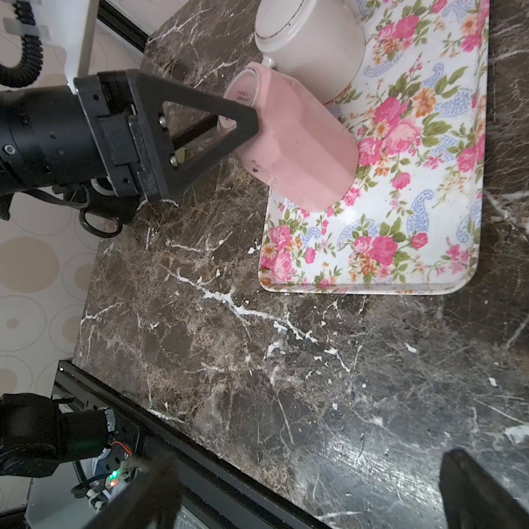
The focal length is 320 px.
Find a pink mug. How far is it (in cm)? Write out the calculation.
Position in the image: (301, 154)
Edge pixels: (252, 173), (321, 104)
Size in pixels = sqrt((321 - 252)**2 + (173 - 104)**2) = 98 px
Actual size ~ 8.0 cm
Depth = focal length * actual size / size in pixels = 320 * 8.0 / 98 = 26.1 cm
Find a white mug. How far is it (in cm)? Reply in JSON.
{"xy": [310, 42], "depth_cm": 28.9}
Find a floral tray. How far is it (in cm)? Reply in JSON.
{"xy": [394, 240], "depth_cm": 26.9}
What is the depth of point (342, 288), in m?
0.291
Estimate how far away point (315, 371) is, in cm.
29.6
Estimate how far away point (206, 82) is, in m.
0.531
